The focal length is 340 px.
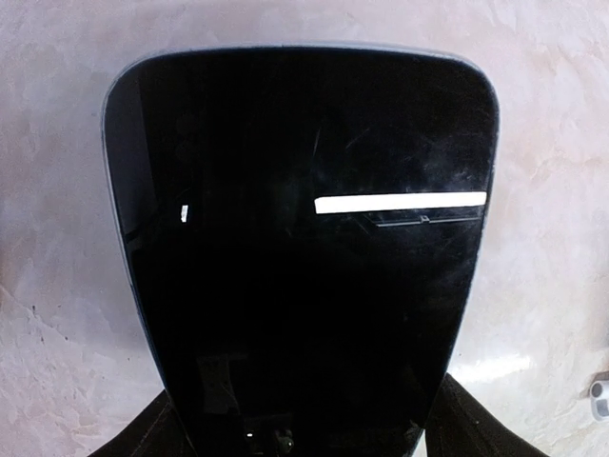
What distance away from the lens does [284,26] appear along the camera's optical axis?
119 millimetres

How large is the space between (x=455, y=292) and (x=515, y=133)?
0.336 ft

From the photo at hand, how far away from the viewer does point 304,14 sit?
11.9 centimetres

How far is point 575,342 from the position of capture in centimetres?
13.6

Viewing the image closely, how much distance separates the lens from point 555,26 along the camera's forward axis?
124 mm

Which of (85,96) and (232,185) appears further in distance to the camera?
(85,96)

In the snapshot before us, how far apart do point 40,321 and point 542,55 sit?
282 mm

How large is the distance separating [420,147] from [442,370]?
56 millimetres

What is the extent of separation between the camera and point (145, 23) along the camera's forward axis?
0.116 meters

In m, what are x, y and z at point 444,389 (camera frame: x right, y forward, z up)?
(0.038, 0.080, -0.044)

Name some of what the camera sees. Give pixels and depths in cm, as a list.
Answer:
- phone (304, 239): 6.0 cm

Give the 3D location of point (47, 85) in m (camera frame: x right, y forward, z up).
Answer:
(-0.122, 0.116, 0.068)

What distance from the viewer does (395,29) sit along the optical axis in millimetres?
121

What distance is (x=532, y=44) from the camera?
12.4cm

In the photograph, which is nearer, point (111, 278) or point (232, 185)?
point (232, 185)

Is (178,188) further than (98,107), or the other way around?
(98,107)

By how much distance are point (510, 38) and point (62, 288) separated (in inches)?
9.47

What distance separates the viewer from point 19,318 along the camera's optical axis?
0.123 meters
